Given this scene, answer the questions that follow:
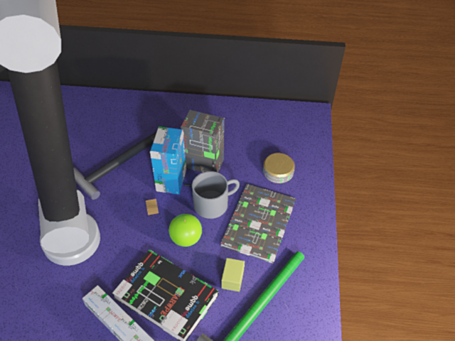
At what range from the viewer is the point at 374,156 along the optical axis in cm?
241.2

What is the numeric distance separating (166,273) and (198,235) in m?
0.120

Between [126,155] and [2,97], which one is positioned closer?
[126,155]

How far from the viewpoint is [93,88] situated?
5.569 ft

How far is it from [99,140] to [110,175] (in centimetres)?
13.9

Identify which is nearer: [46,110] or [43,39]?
[43,39]

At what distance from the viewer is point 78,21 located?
3.005 meters

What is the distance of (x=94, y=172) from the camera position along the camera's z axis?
145.4 cm

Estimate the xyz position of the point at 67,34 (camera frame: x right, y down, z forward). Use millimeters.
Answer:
(-466, -396, 1569)

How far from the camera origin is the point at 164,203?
4.675 feet

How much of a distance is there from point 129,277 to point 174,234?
0.145 metres

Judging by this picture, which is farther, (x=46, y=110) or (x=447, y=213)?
(x=447, y=213)

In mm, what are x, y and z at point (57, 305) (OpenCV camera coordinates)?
(-390, 312, 1242)

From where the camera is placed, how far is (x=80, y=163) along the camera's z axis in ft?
4.942

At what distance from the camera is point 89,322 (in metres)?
1.219

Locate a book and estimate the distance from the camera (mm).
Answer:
[259, 223], 1376 mm

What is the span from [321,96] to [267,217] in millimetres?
490

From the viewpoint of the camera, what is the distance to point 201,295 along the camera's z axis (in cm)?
123.5
